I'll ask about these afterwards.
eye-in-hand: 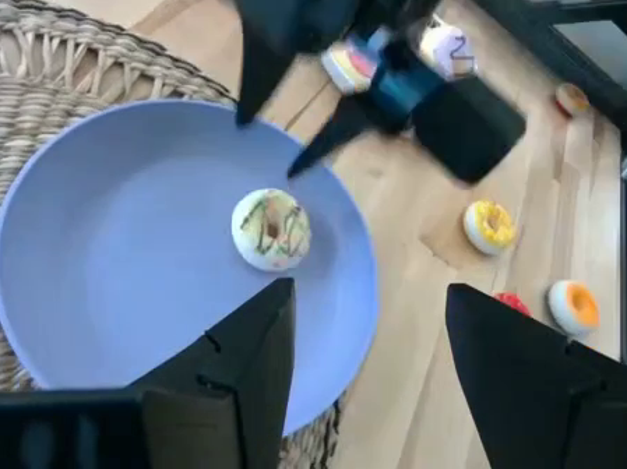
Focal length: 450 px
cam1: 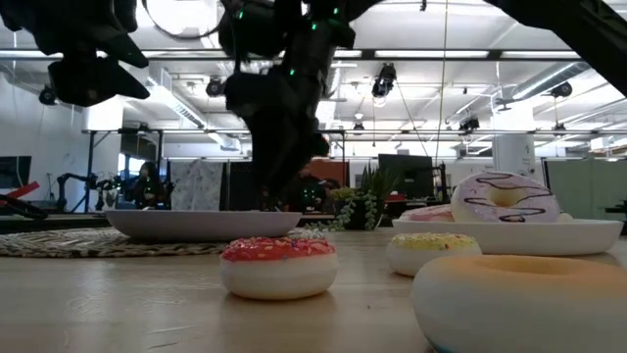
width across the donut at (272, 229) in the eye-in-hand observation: 1.9 inches
